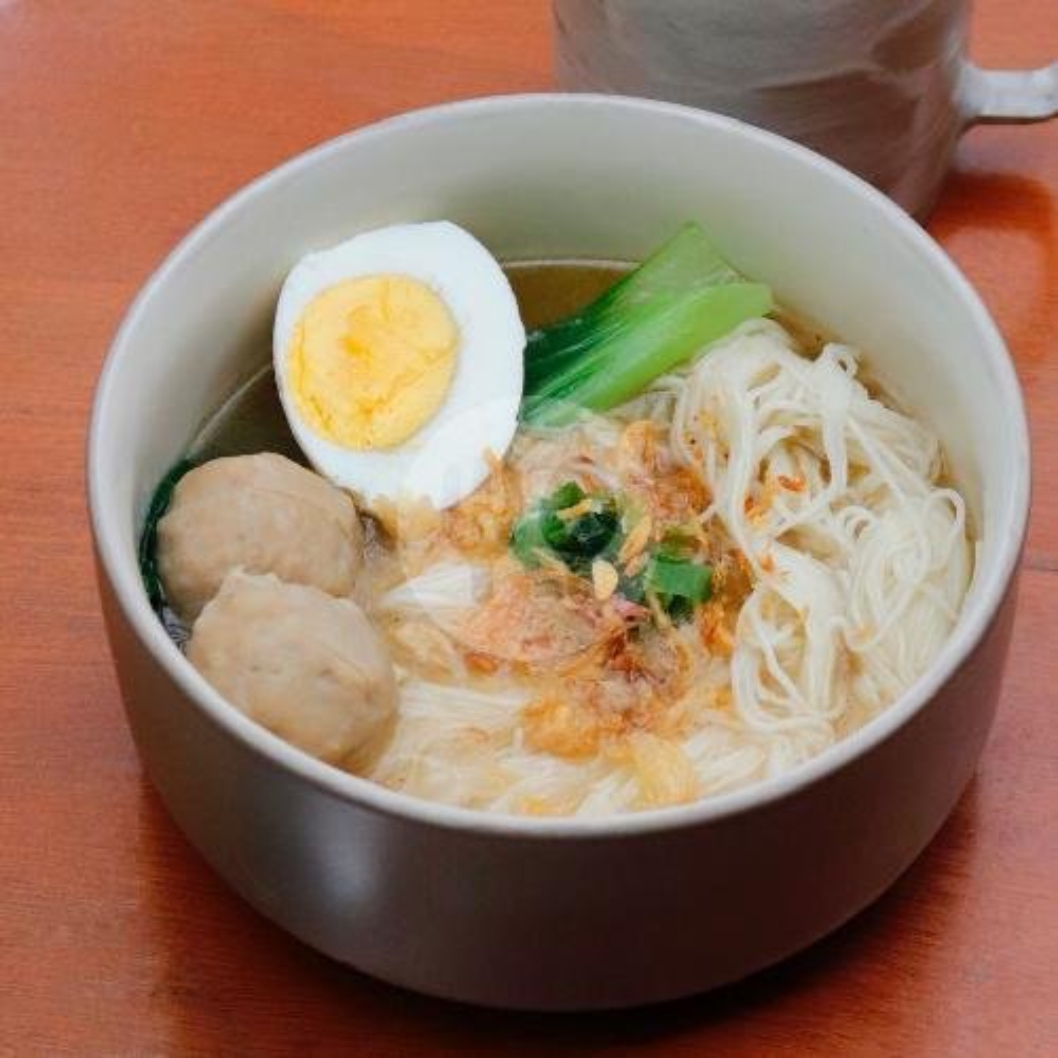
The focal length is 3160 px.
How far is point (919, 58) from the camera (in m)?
0.660
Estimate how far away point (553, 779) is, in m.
0.577
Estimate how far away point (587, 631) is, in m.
0.600
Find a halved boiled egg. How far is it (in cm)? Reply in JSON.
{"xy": [400, 362], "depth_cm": 63.2}
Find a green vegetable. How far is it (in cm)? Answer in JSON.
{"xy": [635, 331], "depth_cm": 64.4}
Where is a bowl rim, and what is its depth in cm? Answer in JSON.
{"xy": [557, 824], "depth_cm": 49.6}
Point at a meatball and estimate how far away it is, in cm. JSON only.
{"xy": [297, 665], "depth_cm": 54.2}
